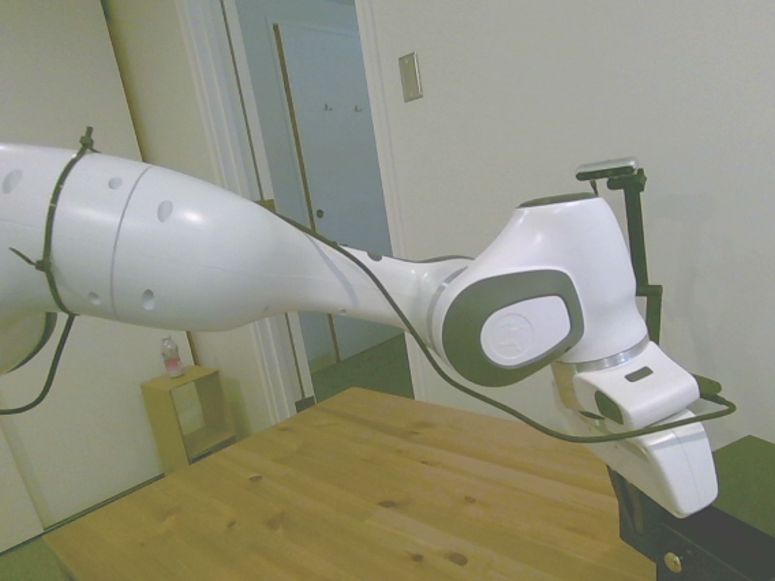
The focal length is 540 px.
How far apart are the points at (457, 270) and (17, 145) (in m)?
0.303
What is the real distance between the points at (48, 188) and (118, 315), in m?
0.086
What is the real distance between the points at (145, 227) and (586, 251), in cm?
29.9
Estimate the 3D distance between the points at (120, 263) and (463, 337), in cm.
22.4
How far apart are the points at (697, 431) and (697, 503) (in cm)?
5.4
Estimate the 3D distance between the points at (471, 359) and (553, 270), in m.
0.090
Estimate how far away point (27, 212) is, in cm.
30.7
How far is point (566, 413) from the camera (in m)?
0.552
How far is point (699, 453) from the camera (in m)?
0.394
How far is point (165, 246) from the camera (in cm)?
32.3
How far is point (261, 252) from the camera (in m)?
0.365
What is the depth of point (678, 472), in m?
0.391
